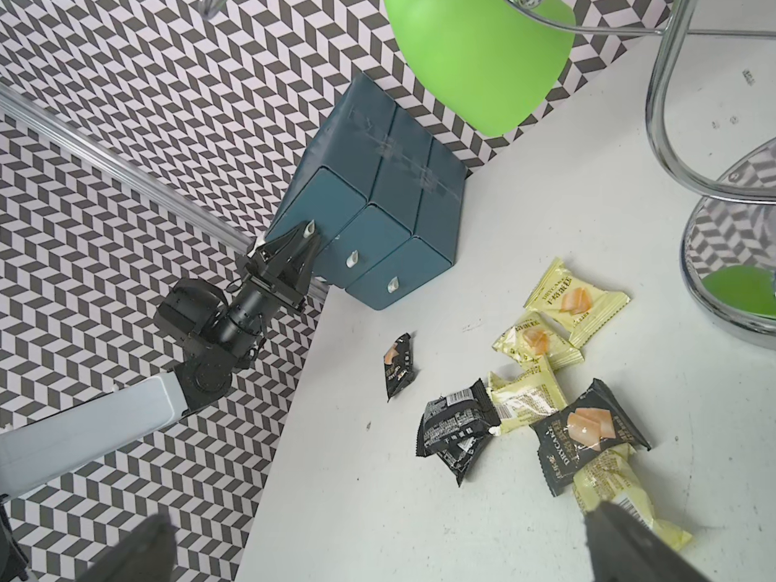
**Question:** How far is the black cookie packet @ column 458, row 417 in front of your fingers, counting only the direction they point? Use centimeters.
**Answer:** 23.1 centimeters or so.

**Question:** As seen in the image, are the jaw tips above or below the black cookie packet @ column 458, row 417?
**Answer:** In the image, the jaw tips are below the black cookie packet @ column 458, row 417.

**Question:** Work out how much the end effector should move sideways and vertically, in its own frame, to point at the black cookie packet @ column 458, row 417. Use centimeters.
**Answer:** Move 9.3 centimeters right and 18.6 centimeters down.

